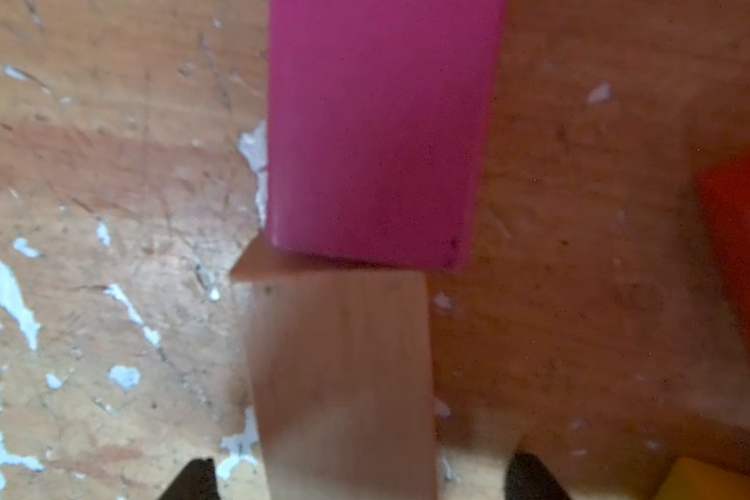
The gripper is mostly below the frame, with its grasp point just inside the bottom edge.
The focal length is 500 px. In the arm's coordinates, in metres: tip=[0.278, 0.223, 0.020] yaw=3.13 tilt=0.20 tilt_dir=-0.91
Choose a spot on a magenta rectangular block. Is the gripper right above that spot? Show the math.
Magenta rectangular block: pixel (390, 9)
Where the gripper would land: (367, 486)
Error right in the picture ≈ 0.003 m
Error up in the picture ≈ 0.079 m
Picture right, in the arm's axes = (cos(yaw), sin(yaw)) = (cos(3.13), sin(3.13)) = (-1.000, 0.012)
Picture up, in the arm's axes = (-sin(yaw), cos(yaw)) = (-0.012, -1.000)
Move = error right × picture right + error up × picture up = 0.003 × (-1.000, 0.012) + 0.079 × (-0.012, -1.000) = (-0.004, -0.079) m
Target = tip + move = (0.278, 0.223) + (-0.004, -0.079) = (0.274, 0.144) m
Distance to move = √((-0.004)² + (-0.079)²) = 0.079 m
Lined up (within 0.02 m)? 0.079 ≥ 0.02, so no
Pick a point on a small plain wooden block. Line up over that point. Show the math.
Small plain wooden block: pixel (344, 423)
Where the gripper would land: (367, 486)
Error right in the picture ≈ -0.002 m
Error up in the picture ≈ 0.020 m
Picture right, in the arm's axes = (cos(yaw), sin(yaw)) = (cos(3.13), sin(3.13)) = (-1.000, 0.012)
Picture up, in the arm's axes = (-sin(yaw), cos(yaw)) = (-0.012, -1.000)
Move = error right × picture right + error up × picture up = -0.002 × (-1.000, 0.012) + 0.020 × (-0.012, -1.000) = (0.002, -0.020) m
Target = tip + move = (0.278, 0.223) + (0.002, -0.020) = (0.280, 0.203) m
Distance to move = √(0.002² + (-0.020)²) = 0.02010 m
Already lined up (within 0.02 m)? 0.02010 ≥ 0.02, so no
